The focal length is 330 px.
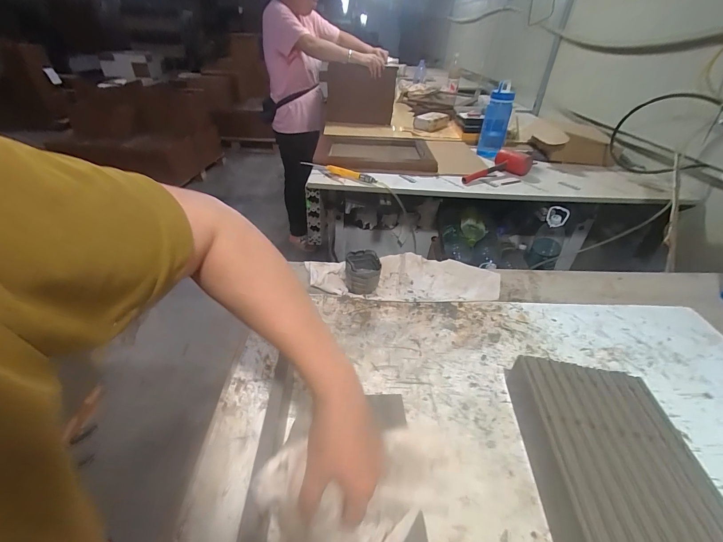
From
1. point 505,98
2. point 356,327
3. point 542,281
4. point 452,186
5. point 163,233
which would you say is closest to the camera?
point 163,233

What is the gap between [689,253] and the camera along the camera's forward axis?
46.58 inches

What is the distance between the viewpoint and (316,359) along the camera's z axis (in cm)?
28.6

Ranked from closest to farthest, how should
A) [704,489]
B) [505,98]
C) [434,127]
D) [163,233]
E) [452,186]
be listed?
[163,233]
[704,489]
[452,186]
[505,98]
[434,127]

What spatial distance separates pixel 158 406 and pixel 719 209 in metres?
2.298

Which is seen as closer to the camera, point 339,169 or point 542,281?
point 542,281

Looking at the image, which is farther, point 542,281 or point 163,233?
point 542,281

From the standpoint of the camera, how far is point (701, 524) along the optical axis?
0.994ft

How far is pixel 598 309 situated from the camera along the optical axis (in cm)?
62.9

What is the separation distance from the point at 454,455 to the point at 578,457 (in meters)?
0.126

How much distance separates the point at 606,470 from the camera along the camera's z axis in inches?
13.39

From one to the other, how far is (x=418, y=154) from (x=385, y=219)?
32.7cm

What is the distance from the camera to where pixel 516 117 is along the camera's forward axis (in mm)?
2210

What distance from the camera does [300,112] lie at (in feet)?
7.033

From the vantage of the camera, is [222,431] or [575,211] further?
[575,211]

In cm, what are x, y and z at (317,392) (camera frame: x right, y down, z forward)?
(-3.8, 10.5, 28.7)

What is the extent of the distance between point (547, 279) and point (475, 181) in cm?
61.4

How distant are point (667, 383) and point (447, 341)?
326 millimetres

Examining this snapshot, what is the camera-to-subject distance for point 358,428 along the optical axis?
288 millimetres

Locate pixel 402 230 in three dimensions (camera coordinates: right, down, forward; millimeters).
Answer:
(196, -194, 1606)

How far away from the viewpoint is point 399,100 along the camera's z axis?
7.556 feet

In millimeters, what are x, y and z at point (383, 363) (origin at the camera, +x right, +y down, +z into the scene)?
(33, 141, 505)

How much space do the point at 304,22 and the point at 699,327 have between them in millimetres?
2472
